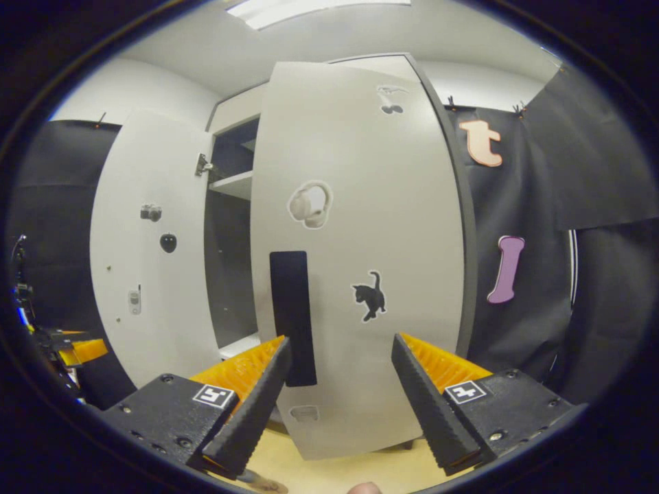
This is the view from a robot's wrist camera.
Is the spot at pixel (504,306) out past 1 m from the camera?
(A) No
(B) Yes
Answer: A
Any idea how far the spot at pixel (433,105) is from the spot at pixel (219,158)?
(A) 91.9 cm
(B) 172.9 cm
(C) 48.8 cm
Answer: C
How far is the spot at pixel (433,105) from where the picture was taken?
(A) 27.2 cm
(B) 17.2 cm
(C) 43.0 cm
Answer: A
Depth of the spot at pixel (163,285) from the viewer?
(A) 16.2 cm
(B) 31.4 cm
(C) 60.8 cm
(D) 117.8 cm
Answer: B
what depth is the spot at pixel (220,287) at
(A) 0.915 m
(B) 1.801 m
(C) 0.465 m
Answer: C
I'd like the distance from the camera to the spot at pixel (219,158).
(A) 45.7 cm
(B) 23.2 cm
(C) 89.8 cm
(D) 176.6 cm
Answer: A
